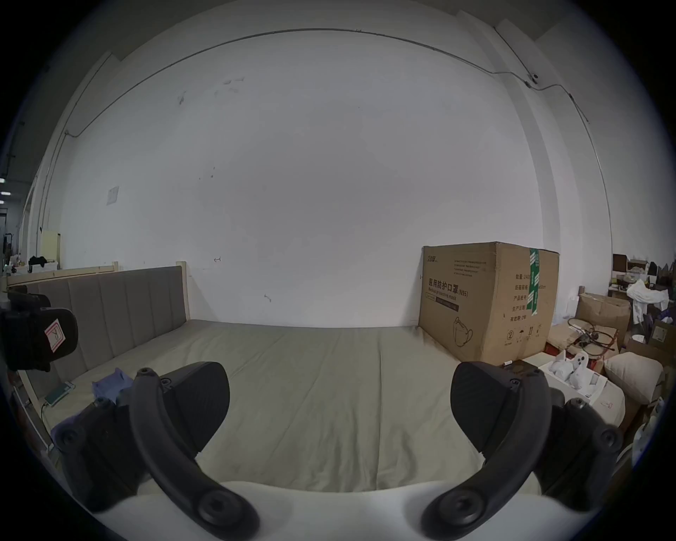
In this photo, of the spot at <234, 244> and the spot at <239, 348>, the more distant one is the spot at <234, 244>.
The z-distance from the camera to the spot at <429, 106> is 106 cm.
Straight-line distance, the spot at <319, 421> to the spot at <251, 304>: 87 cm.
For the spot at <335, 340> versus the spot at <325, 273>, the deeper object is the spot at <325, 273>.
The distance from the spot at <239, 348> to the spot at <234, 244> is 62 cm.
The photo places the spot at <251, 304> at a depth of 112 cm.
